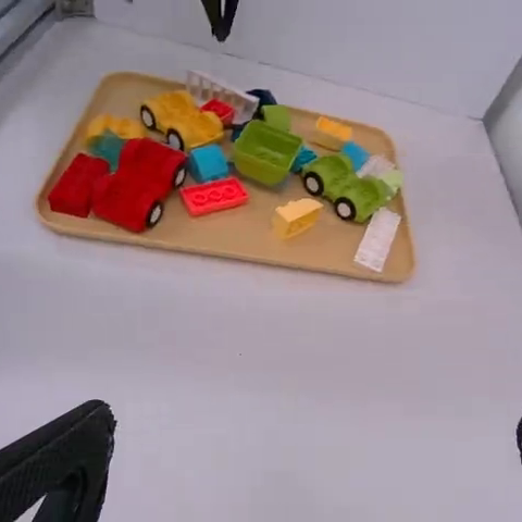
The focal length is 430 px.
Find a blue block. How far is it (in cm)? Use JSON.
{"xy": [208, 162], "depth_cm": 45.0}
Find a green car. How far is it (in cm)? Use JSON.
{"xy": [331, 178], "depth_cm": 49.2}
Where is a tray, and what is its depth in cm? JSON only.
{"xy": [239, 233], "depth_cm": 43.8}
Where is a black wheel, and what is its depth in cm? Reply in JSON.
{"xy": [345, 209], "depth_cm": 48.0}
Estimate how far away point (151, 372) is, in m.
0.334
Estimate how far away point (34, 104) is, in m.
0.475
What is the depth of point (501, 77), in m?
0.675
